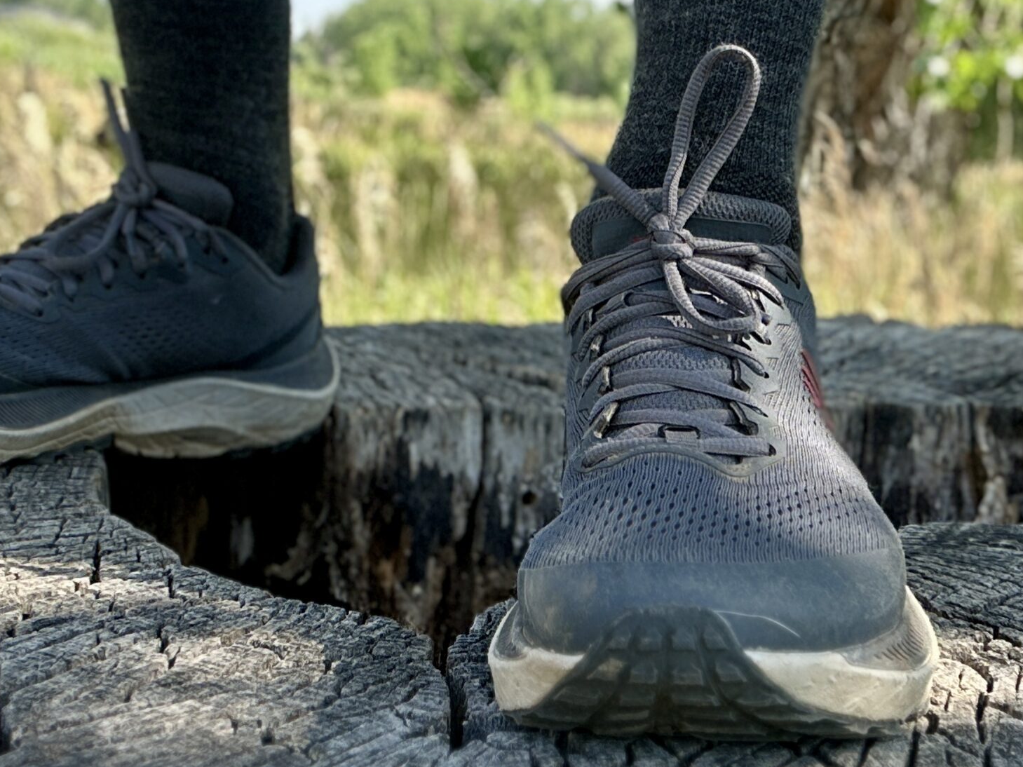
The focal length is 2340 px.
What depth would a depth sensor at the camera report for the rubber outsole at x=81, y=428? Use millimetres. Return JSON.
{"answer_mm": 851}
